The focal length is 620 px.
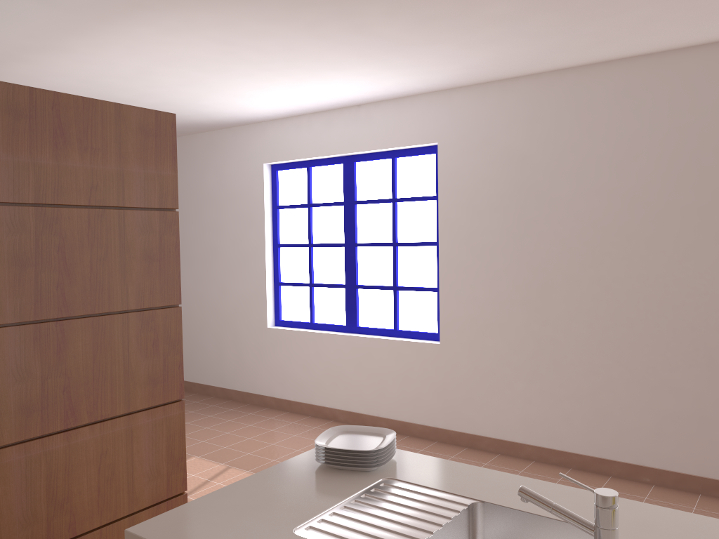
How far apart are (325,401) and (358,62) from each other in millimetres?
2754

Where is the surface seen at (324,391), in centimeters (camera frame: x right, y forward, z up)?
(-29, 512, -100)

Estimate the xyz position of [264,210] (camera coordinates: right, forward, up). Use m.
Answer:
(-0.83, 5.42, 0.52)

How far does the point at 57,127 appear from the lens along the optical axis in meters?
2.19

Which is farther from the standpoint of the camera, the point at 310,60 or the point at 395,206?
the point at 395,206

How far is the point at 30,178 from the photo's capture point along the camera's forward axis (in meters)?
2.11

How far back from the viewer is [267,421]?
16.6 feet

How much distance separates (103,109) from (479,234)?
2.63 m

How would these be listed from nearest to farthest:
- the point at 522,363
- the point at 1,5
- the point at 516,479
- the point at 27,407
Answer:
the point at 516,479 < the point at 27,407 < the point at 1,5 < the point at 522,363

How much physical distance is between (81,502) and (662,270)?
3.16 metres

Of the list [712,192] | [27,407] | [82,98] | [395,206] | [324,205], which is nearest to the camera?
[27,407]

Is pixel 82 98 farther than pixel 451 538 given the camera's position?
Yes

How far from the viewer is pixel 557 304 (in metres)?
3.95

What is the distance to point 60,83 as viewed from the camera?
4.00 m

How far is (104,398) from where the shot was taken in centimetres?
235

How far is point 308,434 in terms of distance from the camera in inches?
186

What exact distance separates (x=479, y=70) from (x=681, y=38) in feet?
3.64

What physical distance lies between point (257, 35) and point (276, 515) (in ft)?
7.94

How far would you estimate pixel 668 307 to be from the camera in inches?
140

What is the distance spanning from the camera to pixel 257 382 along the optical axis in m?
5.58

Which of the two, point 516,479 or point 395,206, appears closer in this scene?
point 516,479

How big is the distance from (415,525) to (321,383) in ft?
12.2

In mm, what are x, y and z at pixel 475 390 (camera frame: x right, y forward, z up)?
(805, 4311, -839)
